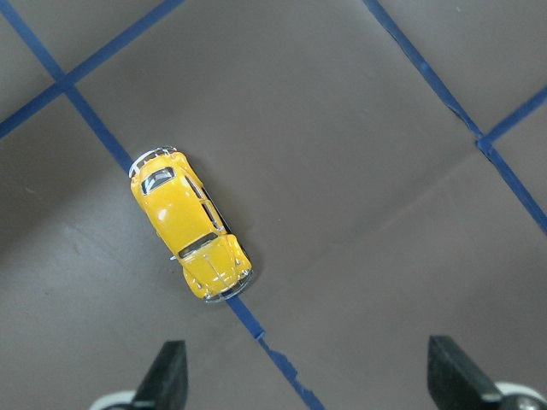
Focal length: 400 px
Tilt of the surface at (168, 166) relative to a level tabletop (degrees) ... 44 deg
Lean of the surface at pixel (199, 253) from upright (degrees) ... 71 deg
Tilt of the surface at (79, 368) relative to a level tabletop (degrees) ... 0 deg
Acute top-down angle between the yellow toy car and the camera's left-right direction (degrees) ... 58 deg
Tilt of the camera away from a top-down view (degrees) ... 2 deg
